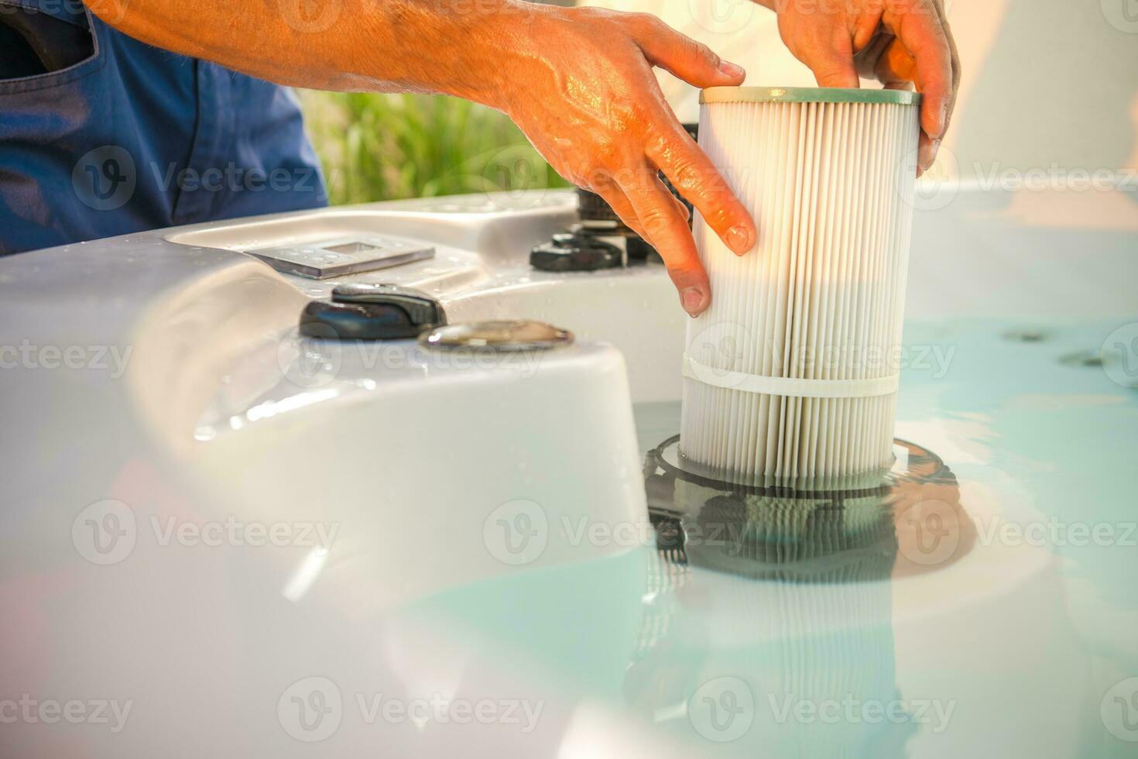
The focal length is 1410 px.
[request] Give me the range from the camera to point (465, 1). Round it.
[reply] Point (465, 1) sits about 92cm away.
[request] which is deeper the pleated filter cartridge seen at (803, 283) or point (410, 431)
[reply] That would be the pleated filter cartridge seen at (803, 283).
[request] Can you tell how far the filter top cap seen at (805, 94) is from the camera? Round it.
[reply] About 82cm from the camera.
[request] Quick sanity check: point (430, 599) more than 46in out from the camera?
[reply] no
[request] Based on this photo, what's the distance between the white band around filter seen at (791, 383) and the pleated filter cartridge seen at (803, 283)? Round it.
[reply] Roughly 6cm.
